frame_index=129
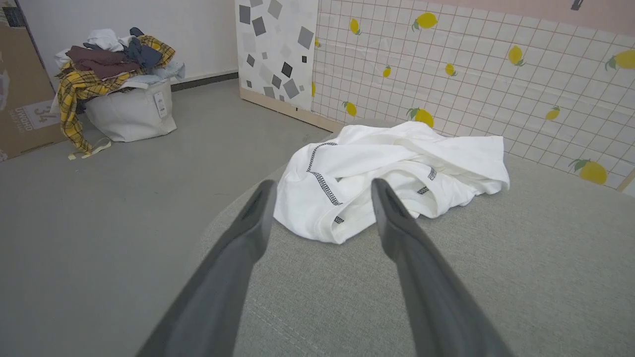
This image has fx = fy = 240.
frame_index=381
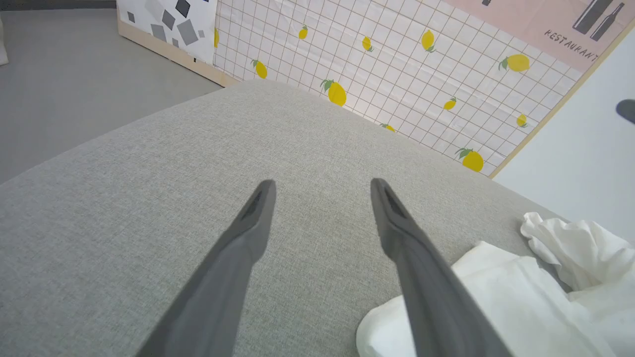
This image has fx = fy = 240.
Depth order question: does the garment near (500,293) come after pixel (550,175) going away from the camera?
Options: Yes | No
No
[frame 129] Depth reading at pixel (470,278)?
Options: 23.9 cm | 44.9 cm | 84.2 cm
23.9 cm
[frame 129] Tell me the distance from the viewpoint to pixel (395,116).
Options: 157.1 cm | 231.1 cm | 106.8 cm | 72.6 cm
106.8 cm
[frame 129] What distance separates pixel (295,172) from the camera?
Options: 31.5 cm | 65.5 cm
31.5 cm
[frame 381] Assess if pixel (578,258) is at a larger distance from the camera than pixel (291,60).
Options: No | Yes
No
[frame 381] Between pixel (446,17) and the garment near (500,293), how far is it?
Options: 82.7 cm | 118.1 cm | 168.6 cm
82.7 cm
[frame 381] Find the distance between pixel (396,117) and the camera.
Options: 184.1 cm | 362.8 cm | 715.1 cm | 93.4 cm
93.4 cm
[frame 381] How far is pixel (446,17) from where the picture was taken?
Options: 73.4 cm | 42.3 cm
73.4 cm
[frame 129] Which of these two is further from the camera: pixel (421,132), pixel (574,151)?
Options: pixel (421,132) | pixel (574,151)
pixel (574,151)
